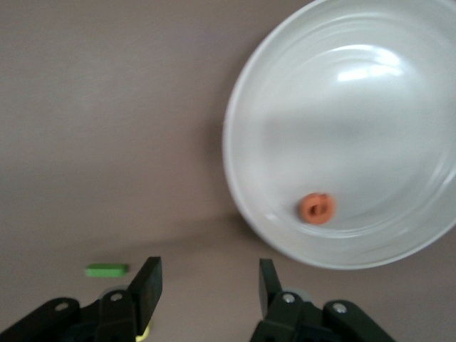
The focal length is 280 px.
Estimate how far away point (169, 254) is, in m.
0.238
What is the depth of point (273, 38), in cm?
17.5
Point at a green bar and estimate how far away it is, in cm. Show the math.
Pixel: (95, 270)
Edges: (85, 270), (127, 270)
Size in the image = 127 − 85 = 42 px
Physical size ≈ 3.5 cm
Distance = focal length × physical size / size in the image = 280 × 3.5 / 42 = 23.3 cm
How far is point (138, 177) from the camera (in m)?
0.221
